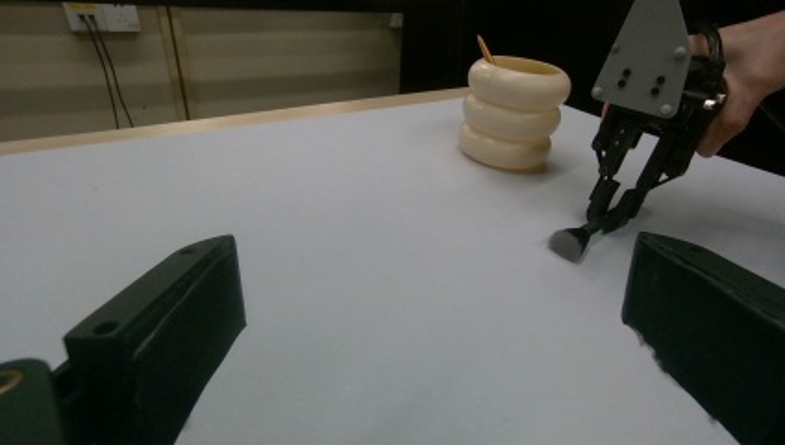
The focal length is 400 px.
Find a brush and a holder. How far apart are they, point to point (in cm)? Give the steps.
Brush: at (571, 243), depth ≈ 29.4 cm
Holder: at (513, 114), depth ≈ 38.9 cm
Offset in the image plane ≈ 12.2 cm
Depth offset = 38.9 − 29.4 = 9.5 cm
Straight-line distance = √(offset in the image plane² + depth offset²) = √(12.2² + 9.5²) = 15.5 cm
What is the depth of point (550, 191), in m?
0.393
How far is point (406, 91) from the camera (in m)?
1.536
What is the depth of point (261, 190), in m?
0.341
